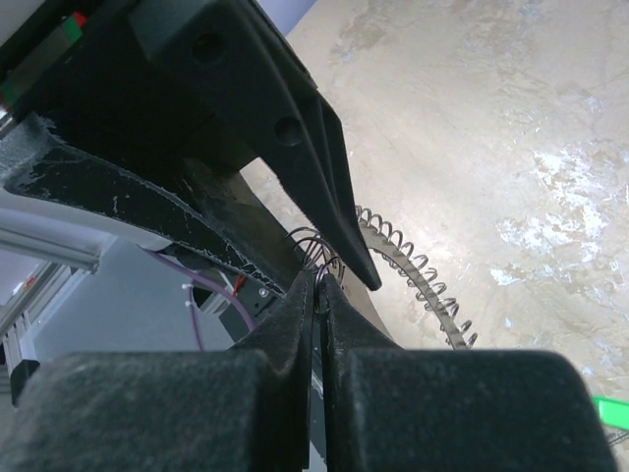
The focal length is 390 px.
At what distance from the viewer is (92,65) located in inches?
3.55

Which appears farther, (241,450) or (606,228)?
(606,228)

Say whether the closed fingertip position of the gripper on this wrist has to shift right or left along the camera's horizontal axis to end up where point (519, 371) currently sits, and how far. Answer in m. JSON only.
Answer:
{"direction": "right", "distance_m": 0.018}

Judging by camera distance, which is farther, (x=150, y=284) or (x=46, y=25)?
(x=150, y=284)

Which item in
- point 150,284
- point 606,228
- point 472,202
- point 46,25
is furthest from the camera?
point 150,284

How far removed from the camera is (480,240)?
1.405ft

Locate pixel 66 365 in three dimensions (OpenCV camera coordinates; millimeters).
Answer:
(-22, 11, 34)

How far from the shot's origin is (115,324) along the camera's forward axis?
2.188 feet

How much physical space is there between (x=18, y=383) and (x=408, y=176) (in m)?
0.788

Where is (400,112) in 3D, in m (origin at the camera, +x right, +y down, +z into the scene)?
(0.109, -0.176, 0.528)

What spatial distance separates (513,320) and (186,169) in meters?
0.367

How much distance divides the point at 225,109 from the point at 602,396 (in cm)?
40.3

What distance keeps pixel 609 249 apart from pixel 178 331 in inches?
22.16

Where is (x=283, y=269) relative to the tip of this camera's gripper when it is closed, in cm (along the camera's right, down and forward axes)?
(-1.4, -0.4, 0.3)

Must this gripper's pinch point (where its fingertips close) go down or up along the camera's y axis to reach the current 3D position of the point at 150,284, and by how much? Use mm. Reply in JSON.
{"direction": "down", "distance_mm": 58}

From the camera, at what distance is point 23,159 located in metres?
0.092

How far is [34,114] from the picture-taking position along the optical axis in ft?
0.304

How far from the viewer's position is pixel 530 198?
41.6 centimetres

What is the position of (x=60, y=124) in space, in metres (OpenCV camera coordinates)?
(-0.065, -0.029, 0.095)

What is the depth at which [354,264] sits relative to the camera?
0.490 ft

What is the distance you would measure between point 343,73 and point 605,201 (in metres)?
0.399

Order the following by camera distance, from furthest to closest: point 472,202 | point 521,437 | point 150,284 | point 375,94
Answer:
point 150,284 → point 375,94 → point 472,202 → point 521,437

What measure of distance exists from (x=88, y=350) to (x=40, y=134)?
0.718m

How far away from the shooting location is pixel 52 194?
0.102m

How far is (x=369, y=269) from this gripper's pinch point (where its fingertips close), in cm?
2.1

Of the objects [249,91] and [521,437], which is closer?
[521,437]

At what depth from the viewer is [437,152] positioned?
0.484 meters
